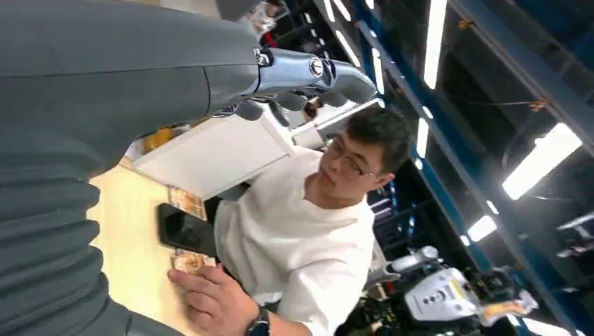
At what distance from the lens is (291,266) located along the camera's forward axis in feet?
2.479

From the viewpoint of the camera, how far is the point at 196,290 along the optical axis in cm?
49.7

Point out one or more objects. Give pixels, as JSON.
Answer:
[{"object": "card", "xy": [187, 263]}]

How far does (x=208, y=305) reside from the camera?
0.493 metres

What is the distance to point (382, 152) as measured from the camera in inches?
24.08

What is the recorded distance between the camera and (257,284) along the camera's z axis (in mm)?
816

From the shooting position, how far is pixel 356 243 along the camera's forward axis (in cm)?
75.4
